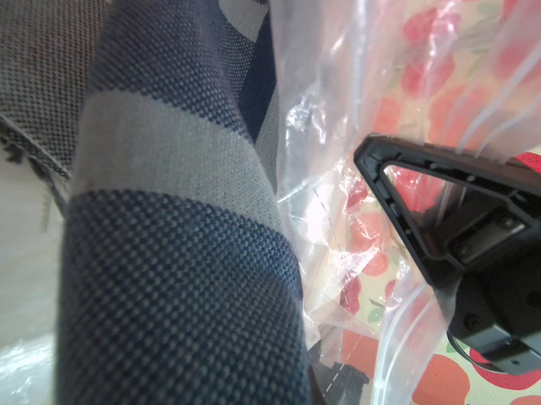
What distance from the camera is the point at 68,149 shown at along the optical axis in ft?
0.356

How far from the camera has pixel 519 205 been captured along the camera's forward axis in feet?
0.275

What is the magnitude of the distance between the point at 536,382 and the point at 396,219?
753 millimetres

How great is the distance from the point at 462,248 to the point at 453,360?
0.721 m

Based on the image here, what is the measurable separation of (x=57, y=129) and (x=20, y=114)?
1.1cm

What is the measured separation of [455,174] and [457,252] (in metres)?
0.034

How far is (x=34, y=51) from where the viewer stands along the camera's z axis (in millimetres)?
100

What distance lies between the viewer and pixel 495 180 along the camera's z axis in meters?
0.086

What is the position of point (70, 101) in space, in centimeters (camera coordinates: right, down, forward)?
(-9.1, -4.3, 10.7)

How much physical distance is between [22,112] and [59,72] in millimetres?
22

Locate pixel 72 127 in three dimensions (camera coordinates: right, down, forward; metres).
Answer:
(-0.090, -0.032, 0.108)

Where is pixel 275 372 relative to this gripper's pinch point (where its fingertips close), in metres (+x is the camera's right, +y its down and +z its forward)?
(-0.004, -0.011, -0.041)

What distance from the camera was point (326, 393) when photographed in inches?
16.22

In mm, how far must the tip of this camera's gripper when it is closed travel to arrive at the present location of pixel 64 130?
126

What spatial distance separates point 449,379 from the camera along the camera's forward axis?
0.582 m

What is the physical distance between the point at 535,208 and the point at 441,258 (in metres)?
0.038

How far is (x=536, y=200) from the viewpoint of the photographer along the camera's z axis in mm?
84

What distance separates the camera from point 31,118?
99mm

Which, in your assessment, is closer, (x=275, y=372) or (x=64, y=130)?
(x=275, y=372)

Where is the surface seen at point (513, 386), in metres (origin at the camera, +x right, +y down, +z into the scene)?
(0.572, 0.406, 0.508)

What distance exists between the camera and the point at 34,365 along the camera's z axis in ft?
0.556
